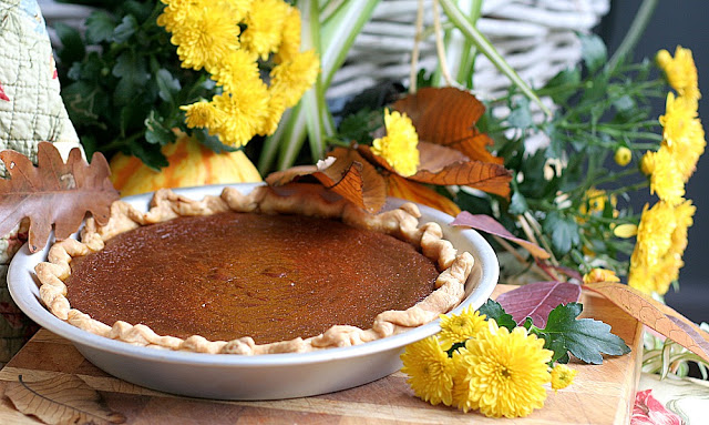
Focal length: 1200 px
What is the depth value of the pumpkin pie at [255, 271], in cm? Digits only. 66.1
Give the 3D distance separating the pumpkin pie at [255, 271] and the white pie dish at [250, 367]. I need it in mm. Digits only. 109
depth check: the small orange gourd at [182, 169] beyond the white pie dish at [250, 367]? yes
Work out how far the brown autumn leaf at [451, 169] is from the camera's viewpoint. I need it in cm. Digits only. 73.3
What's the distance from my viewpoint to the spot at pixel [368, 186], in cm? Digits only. 72.1
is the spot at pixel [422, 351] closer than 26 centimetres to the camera no
